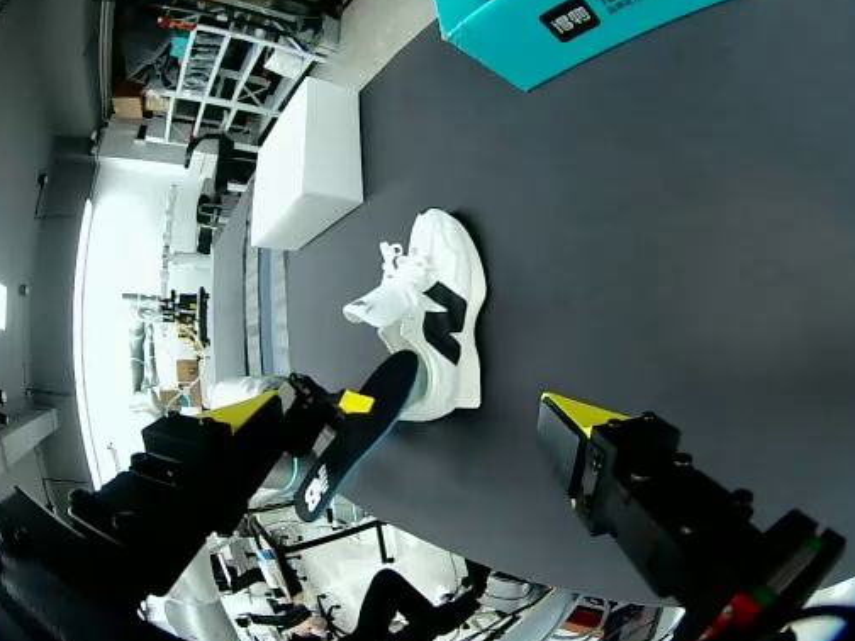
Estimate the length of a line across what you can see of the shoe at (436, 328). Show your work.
Real size ≈ 25.1 cm
Opposite edges: (390, 244), (479, 406)
Size in the image = sqrt((479 - 390)^2 + (406 - 244)^2) = 185 px
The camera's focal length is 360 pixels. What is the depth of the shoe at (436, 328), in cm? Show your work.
Depth = focal length * real size / size in the image = 360 * 25.1 / 185 = 48.8 cm
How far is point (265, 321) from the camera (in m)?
1.28
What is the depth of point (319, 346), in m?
0.86
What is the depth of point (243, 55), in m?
3.43
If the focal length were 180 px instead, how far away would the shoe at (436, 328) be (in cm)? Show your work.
Depth = focal length * real size / size in the image = 180 * 25.1 / 185 = 24.4 cm
